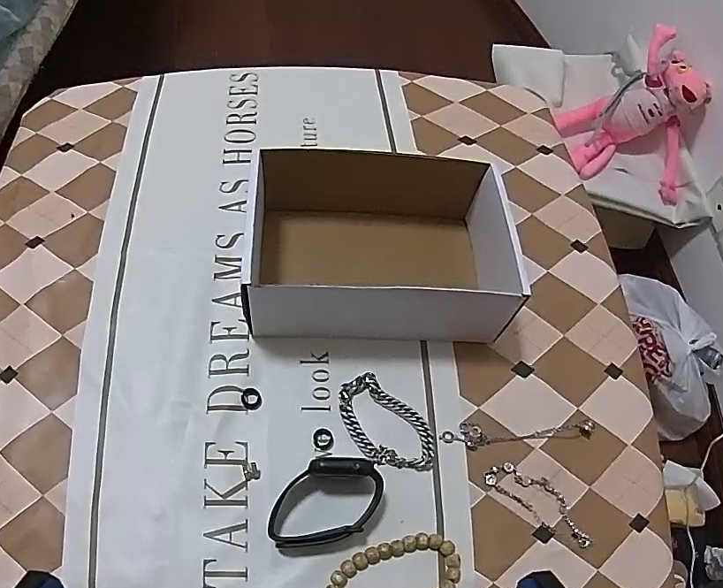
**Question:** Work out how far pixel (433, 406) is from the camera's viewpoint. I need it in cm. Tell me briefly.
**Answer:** The distance between the lens and pixel (433, 406) is 36.7 centimetres.

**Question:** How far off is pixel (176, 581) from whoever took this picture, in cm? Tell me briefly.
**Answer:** From the lens, pixel (176, 581) is about 28.3 centimetres away.

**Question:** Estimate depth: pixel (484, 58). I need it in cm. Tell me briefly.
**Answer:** Looking through the camera, pixel (484, 58) is about 139.8 centimetres away.

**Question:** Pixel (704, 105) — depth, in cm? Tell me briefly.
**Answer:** From the viewpoint of this photo, pixel (704, 105) is 81.6 centimetres away.

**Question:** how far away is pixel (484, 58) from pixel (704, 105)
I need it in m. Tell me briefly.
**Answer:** The estimated distance from pixel (484, 58) to pixel (704, 105) is 0.707 metres.

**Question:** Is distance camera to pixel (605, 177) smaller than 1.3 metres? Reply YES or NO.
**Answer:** YES

